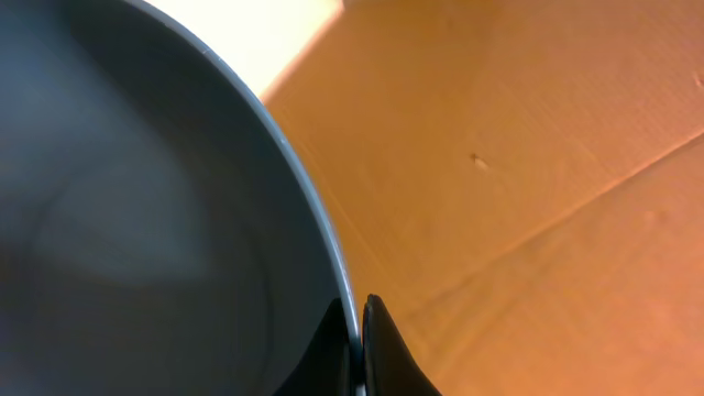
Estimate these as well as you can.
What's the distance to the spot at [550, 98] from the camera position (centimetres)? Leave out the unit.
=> 41.6
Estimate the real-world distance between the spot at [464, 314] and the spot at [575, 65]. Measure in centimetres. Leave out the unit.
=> 33.2
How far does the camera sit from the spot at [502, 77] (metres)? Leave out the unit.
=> 0.436
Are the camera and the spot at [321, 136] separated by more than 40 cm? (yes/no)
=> Yes.
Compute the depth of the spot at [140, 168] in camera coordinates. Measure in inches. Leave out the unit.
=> 6.0
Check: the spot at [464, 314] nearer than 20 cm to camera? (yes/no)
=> No.
